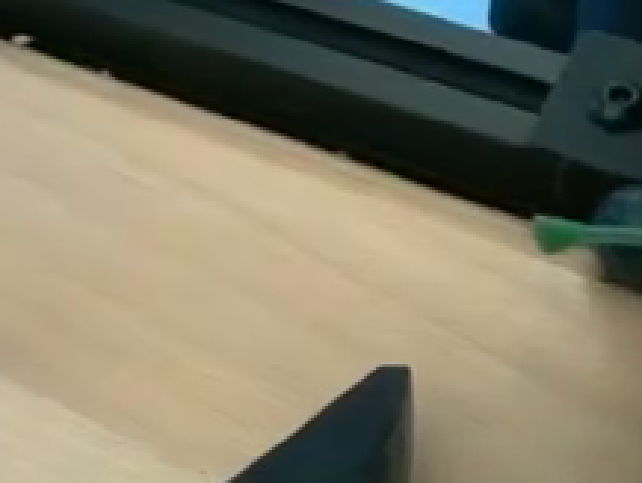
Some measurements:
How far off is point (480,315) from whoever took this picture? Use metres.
0.121

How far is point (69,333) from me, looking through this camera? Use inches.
5.1

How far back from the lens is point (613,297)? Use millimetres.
119

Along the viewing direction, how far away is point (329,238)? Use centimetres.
13.1

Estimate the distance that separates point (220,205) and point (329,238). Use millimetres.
17

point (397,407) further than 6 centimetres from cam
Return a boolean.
true

